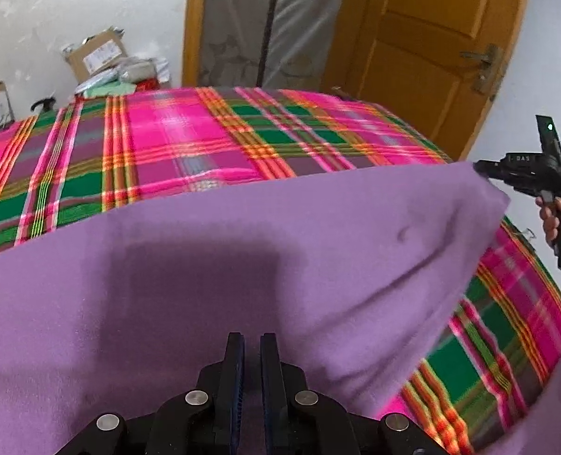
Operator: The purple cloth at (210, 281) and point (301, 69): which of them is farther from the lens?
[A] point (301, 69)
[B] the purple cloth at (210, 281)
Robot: A
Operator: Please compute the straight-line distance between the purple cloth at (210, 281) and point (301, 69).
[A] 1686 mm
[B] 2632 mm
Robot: A
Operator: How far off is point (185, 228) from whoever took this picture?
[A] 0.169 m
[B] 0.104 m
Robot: A
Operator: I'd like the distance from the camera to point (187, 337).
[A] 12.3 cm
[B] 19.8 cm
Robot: A
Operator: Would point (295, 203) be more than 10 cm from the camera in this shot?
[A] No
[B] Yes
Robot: B
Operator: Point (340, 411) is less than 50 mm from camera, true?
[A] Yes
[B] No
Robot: B
